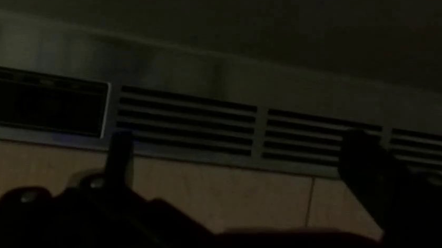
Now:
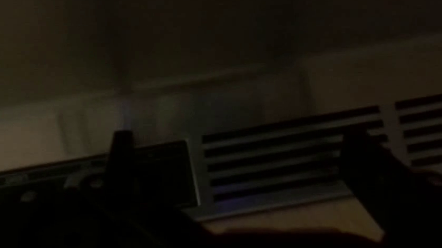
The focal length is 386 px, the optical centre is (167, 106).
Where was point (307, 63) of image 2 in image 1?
[221, 58]
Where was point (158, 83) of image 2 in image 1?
[102, 31]
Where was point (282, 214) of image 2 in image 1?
[161, 163]
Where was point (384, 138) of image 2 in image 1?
[251, 131]
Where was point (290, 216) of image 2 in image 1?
[167, 166]
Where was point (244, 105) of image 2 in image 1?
[163, 73]
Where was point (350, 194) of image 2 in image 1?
[214, 163]
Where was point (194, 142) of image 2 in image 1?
[114, 88]
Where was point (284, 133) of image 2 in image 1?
[184, 104]
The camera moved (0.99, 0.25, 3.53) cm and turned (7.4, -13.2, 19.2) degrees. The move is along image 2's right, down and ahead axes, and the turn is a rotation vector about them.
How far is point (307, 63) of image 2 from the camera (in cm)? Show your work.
In image 1: (221, 58)
Lens distortion: small
Without the rotation = (221, 58) rotated by (-7.4, 13.2, -19.2) degrees = (302, 75)
Parallax in y = 75 − 63 = 12 px
Pixels from centre = 75 − 106 = -31 px
Depth = (focal length × move down − pixels from centre × move ahead) / parallax = (386 × 0.25 − (-31) × 3.53) / 12 = (96.5 − (-109.43)) / 12 = 205.93 / 12 = 17.2 cm
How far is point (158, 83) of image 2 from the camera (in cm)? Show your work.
In image 1: (102, 31)
Lens distortion: small
Without the rotation = (102, 31) rotated by (-7.4, 13.2, -19.2) degrees = (178, 92)
Parallax in x = 178 − 158 = 20 px
Pixels from centre = 178 − 167 = 11 px
Depth = (focal length × move right − pixels from centre × move ahead) / parallax = (386 × 0.99 − 11 × 3.53) / 20 = (382.14 − 38.83) / 20 = 343.31 / 20 = 17.2 cm
